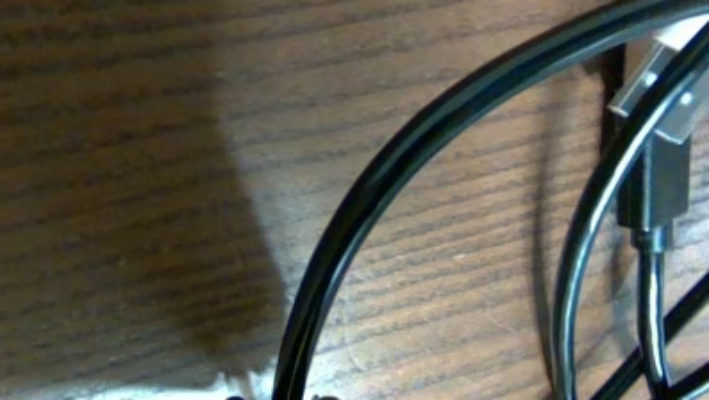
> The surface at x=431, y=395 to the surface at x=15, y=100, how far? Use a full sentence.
The real-world distance between the surface at x=431, y=395 and the surface at x=15, y=100 is approximately 9.8 centimeters.
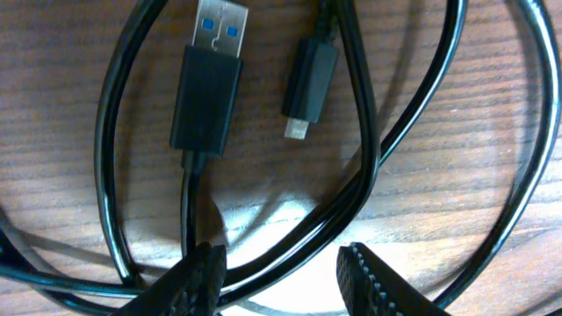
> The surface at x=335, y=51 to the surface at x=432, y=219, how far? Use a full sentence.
The real-world distance between the surface at x=335, y=51 and the surface at x=432, y=219 is approximately 7.5 centimeters.
